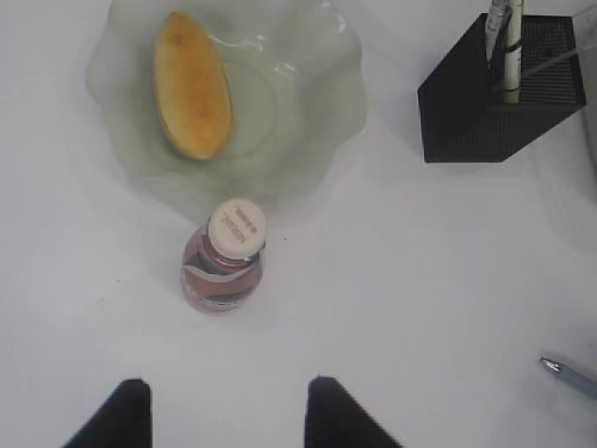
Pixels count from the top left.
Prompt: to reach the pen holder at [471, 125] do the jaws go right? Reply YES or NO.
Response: YES.

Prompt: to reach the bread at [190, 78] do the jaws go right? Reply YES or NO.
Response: NO.

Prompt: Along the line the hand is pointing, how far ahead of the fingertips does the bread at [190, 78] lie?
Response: Roughly 36.2 centimeters.

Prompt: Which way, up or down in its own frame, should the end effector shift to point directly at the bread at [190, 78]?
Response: Up.

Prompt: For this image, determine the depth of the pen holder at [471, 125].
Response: Roughly 44.6 centimeters.

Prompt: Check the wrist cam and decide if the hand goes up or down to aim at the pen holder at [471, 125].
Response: Up.

